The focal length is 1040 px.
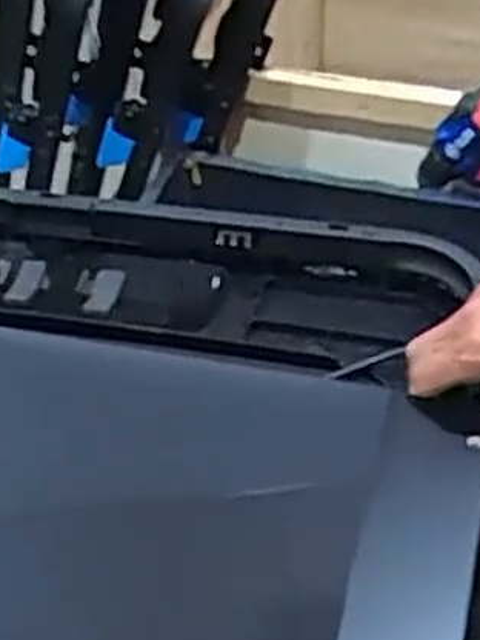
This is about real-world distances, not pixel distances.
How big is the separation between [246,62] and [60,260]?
0.427 metres

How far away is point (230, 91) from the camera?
1.206 m

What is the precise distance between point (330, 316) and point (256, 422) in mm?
110

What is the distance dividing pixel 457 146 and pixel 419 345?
0.473 metres

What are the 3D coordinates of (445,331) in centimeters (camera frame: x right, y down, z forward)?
(12.4, 0.8, 64.1)

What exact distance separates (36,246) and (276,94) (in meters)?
0.432

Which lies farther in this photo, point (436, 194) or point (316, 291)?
point (436, 194)

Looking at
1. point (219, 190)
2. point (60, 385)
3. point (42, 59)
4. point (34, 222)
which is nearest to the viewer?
point (60, 385)

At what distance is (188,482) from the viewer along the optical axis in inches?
33.52

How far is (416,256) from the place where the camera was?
81.4 cm

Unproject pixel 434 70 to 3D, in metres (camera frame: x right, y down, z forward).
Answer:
(0.364, -0.467, 2.039)

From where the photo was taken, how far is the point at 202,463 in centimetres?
84.4

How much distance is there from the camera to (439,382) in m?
0.643

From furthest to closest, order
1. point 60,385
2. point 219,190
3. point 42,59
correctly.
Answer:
point 219,190
point 42,59
point 60,385

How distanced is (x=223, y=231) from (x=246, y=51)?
16.55 inches

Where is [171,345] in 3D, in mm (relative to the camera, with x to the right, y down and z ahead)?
(-52, 20, 783)

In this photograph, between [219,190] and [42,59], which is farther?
[219,190]

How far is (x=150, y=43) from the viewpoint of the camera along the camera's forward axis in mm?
1242

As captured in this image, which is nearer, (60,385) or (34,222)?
(60,385)

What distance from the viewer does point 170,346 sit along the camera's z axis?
0.782 meters

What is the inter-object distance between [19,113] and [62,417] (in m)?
0.484

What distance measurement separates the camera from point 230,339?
77.3 cm

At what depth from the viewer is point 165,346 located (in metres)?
0.783
